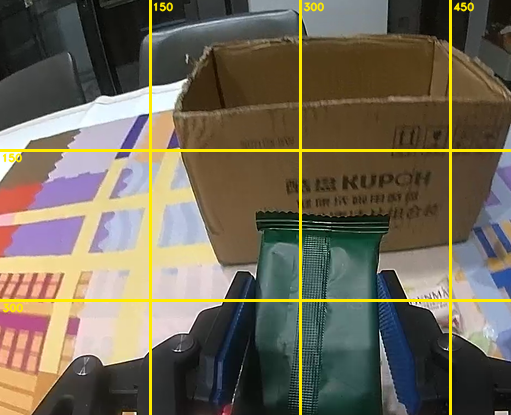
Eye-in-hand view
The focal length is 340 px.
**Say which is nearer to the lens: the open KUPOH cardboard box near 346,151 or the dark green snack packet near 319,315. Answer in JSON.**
{"value": "dark green snack packet"}

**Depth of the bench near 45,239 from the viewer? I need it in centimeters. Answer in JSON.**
{"value_cm": 37.5}

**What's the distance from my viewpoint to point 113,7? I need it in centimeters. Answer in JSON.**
{"value_cm": 282.1}

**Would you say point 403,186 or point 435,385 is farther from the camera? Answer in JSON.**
{"value": "point 403,186"}

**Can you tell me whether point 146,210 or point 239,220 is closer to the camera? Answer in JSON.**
{"value": "point 239,220"}

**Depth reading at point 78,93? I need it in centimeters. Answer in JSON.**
{"value_cm": 77.7}

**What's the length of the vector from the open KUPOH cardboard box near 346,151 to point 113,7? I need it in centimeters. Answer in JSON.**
{"value_cm": 365.7}

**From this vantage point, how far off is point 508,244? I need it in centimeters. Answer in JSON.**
{"value_cm": 26.2}

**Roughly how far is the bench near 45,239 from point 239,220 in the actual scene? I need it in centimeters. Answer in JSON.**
{"value_cm": 29.0}

